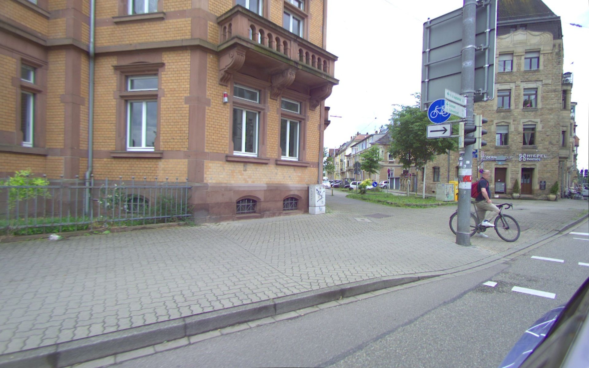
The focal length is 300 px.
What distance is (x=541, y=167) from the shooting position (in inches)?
1152

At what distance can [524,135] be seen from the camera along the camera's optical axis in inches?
1368

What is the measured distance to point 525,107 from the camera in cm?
2958

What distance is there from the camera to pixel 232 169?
9.07m

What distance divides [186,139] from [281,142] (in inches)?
197

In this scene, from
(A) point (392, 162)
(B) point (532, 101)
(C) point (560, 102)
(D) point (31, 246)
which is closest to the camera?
(D) point (31, 246)

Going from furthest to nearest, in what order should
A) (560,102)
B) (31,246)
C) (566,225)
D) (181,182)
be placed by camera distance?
1. (560,102)
2. (566,225)
3. (181,182)
4. (31,246)

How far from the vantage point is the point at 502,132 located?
3055 centimetres

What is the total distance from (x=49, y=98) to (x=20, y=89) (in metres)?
0.63

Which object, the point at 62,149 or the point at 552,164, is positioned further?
the point at 552,164

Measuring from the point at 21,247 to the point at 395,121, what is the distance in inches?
800

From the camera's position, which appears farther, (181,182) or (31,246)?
(181,182)

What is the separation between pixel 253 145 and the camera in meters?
10.2

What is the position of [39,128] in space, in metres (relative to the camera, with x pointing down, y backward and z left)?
(-1.38, -8.45, 6.98)

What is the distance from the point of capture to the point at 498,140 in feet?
99.9

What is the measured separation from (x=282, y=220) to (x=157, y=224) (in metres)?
3.56

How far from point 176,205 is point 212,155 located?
1639 millimetres

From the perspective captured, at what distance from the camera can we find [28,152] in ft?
26.4

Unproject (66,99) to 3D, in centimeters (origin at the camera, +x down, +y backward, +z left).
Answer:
(-215, -840, 617)

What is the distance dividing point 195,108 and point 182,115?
0.44m

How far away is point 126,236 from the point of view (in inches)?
250

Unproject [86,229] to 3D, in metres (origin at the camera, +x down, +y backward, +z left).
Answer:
(1.01, -6.49, 4.36)

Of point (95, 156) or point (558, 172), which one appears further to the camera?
point (558, 172)
